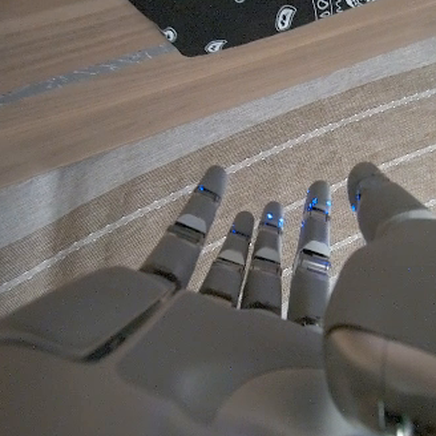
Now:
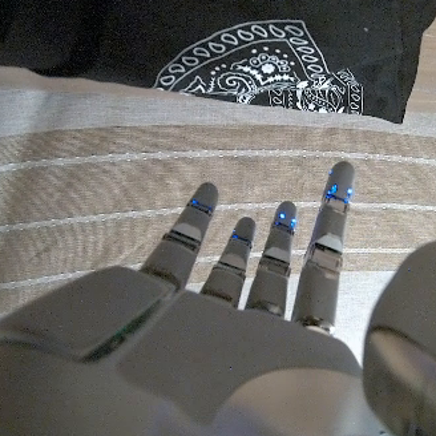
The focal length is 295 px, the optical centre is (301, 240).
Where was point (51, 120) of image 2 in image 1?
[70, 198]
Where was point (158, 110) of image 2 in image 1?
[172, 143]
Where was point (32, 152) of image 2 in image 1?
[62, 239]
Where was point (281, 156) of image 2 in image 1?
[308, 139]
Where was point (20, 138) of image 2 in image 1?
[46, 230]
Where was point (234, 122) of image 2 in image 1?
[250, 125]
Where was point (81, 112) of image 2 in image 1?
[98, 177]
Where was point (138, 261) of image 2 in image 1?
hidden
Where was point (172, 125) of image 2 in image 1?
[190, 153]
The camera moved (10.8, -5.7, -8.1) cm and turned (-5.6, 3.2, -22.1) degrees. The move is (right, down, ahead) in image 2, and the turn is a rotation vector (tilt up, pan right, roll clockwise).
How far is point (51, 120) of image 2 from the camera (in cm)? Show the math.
Same point in image 1: (70, 198)
Lens distortion: small, but non-square pixels can throw off triangulation
Estimated depth ≈ 55.5 cm
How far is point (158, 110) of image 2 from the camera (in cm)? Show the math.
Same point in image 1: (172, 143)
Lens distortion: small, but non-square pixels can throw off triangulation
Estimated depth ≈ 58.7 cm
